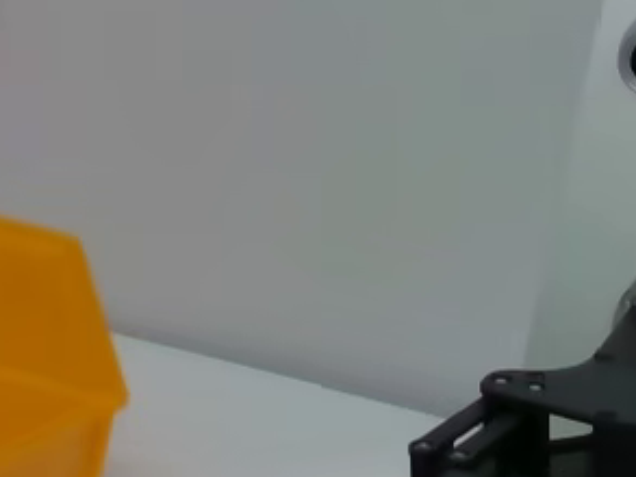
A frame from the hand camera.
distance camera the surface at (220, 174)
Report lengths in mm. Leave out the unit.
849
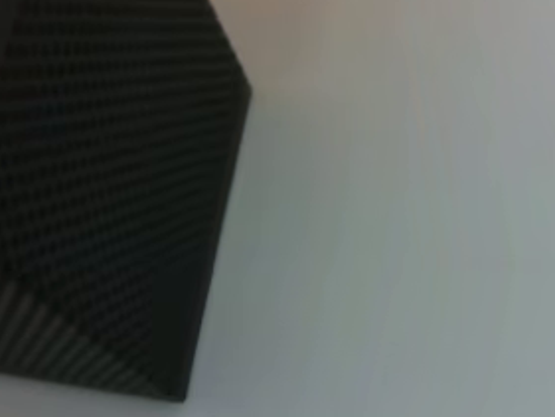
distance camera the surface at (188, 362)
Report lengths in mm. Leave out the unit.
235
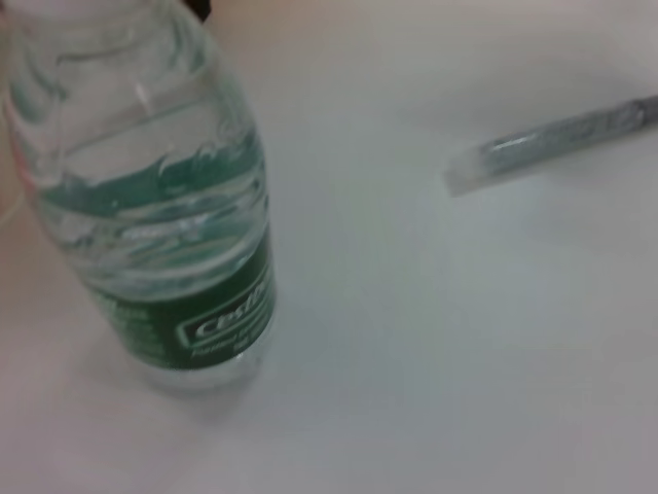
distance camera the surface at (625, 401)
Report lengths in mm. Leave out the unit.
237
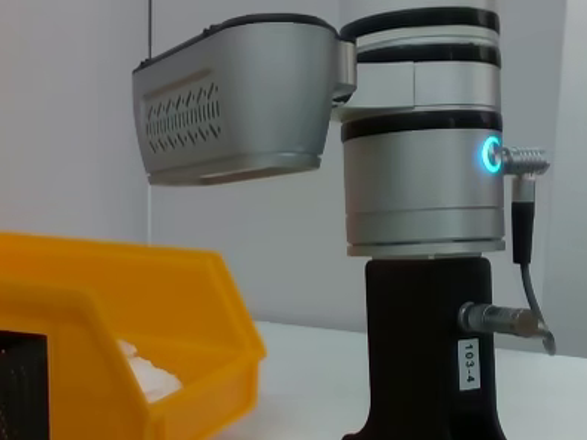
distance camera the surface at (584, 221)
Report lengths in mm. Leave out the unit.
2424
